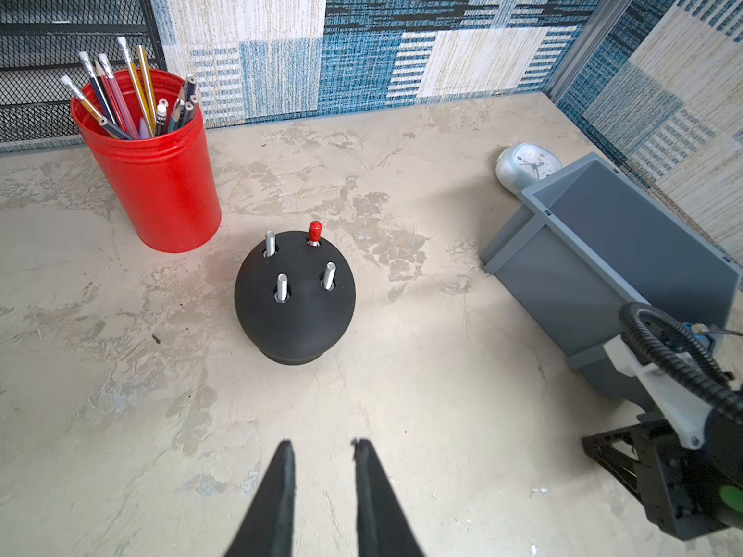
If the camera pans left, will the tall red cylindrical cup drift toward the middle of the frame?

Yes

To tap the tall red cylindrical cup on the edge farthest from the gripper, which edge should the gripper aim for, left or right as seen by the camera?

Left

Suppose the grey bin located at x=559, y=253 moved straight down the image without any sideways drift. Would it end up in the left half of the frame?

No

